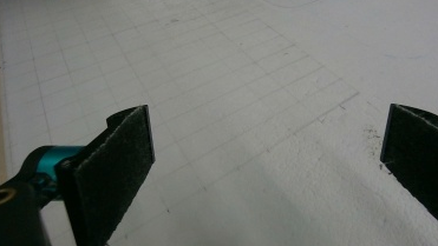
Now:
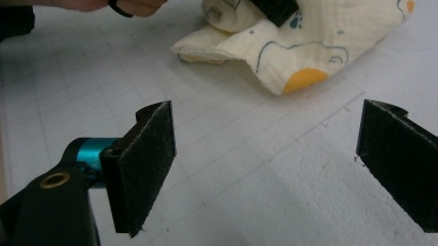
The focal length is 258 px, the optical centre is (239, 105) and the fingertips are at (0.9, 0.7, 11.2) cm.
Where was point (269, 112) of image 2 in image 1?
[269, 105]
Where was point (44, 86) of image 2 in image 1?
[46, 70]
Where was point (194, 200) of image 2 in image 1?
[194, 184]
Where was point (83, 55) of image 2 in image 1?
[86, 44]
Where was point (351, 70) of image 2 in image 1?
[346, 71]
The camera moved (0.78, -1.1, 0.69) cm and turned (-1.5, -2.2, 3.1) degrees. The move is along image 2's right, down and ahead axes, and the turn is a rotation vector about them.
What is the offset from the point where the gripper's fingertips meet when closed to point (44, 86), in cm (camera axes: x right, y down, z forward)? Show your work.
Match in image 1: (46, 70)
Lens distortion: small
Corrected for the turn = (46, 70) rotated by (1.5, 2.2, -3.1) degrees = (59, 74)
Parallax in x = 59 - 44 = 15 px
Pixels from centre = 59 - 239 = -180 px
Depth = (focal length · move right - pixels from centre · move ahead) / parallax = (258 · 0.78 - (-180) · 0.69) / 15 = (201.24 - (-124.2)) / 15 = 325.44 / 15 = 21.7 cm
Right of the camera ≈ -16.6 cm
Down from the camera ≈ -1.6 cm
From the fingertips = (right, down, depth) - fingertips = (-16.6, -1.6, 21.7) - (0.9, 0.7, 11.2) = (-17.5, -2.3, 10.5) cm
Would the fingertips close on that exact spot? no
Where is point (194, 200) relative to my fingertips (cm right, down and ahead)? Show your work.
Match in image 1: (194, 184)
Lens distortion: small
Corrected for the turn = (194, 184) rotated by (1.5, 2.2, -3.1) degrees = (209, 178)
Parallax in y = 178 - 200 = -22 px
Pixels from centre = 178 - 105 = 73 px
Depth = (focal length · move down - pixels from centre · move ahead) / parallax = (258 · (-1.1) - 73 · 0.69) / (-22) = (-283.8 - 50.37) / (-22) = -334.17 / (-22) = 15.2 cm
Right of the camera = (x - centre x) · depth / focal length = (194 - 239) · 15.2 / 258 = -2.7 cm
Down from the camera = (y - centre y) · depth / focal length = (200 - 105) · 15.2 / 258 = 5.6 cm
From the fingertips = (right, down, depth) - fingertips = (-2.7, 5.6, 15.2) - (0.9, 0.7, 11.2) = (-3.6, 4.9, 4.0) cm
Would the fingertips close on that exact spot? no
